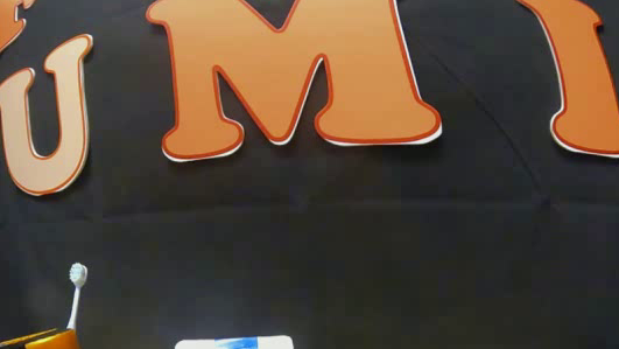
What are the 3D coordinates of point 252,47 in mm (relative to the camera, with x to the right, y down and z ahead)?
(-64, -193, 461)

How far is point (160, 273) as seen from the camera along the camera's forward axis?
50.6cm

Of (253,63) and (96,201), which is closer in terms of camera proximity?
(253,63)

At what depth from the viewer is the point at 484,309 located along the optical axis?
427 mm

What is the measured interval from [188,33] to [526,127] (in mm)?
453

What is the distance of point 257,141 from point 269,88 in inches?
3.16

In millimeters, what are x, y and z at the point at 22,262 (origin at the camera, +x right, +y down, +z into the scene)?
(-565, 159, 560)

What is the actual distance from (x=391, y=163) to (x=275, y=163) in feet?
0.461

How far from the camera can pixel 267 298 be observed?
0.478m

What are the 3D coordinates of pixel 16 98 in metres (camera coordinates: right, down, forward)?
(-0.540, -0.222, 0.558)

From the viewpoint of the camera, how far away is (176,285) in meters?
0.502

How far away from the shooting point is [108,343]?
528mm

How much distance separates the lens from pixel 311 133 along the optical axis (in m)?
0.455

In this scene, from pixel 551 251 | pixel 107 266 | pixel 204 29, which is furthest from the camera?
pixel 107 266

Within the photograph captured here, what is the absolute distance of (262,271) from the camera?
47.8cm

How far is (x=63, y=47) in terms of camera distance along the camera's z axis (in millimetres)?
532

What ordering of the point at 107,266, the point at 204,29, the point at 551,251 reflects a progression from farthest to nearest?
the point at 107,266
the point at 204,29
the point at 551,251

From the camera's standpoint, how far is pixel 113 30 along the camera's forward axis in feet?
1.673

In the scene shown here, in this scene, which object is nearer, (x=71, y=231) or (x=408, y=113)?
(x=408, y=113)

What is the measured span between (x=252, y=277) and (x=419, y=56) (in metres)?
0.393

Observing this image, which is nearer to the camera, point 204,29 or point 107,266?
point 204,29

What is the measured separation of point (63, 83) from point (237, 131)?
1.146ft

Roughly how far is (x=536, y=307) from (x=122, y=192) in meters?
0.625
